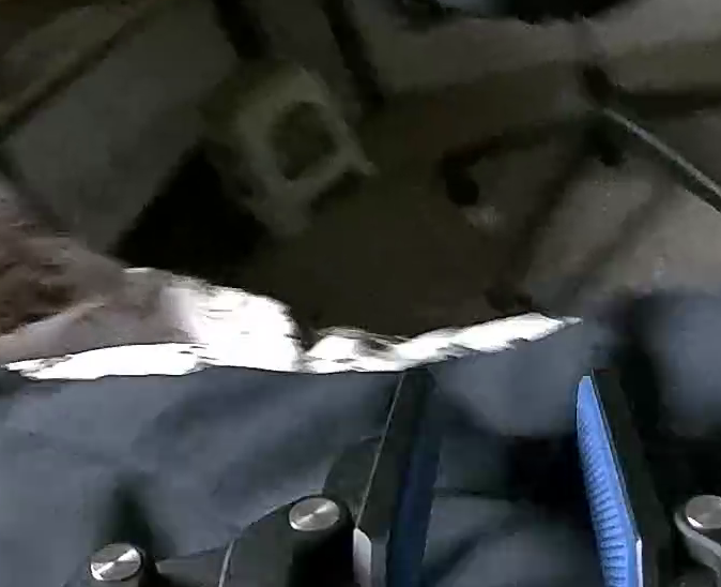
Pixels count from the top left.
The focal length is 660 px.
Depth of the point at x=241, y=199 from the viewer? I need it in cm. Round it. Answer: around 145 centimetres
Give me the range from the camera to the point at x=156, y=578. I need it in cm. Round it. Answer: around 8 centimetres
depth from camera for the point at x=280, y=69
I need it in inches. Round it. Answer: around 54 inches
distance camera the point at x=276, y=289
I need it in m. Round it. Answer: around 1.29 metres
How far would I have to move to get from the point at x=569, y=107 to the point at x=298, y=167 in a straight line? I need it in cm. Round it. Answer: around 60 centimetres
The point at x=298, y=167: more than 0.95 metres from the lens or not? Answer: yep
